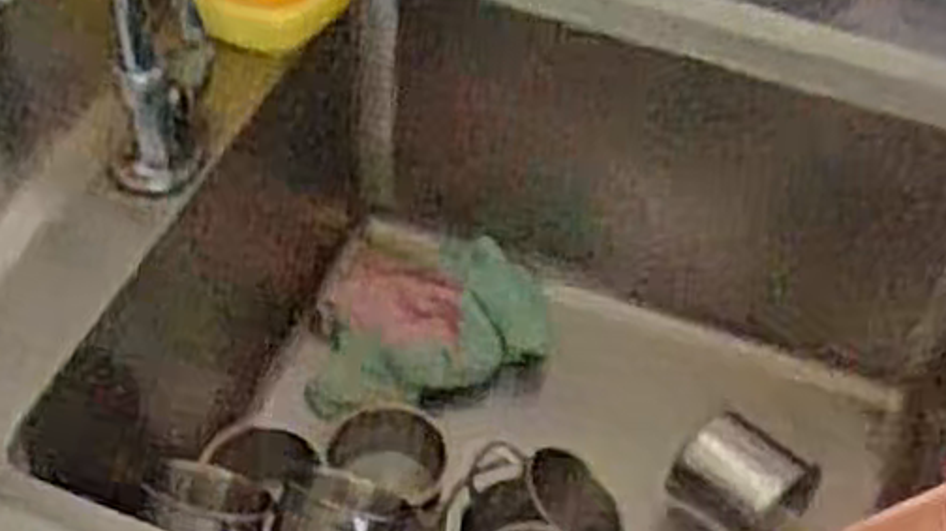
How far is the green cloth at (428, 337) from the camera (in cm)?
95.0
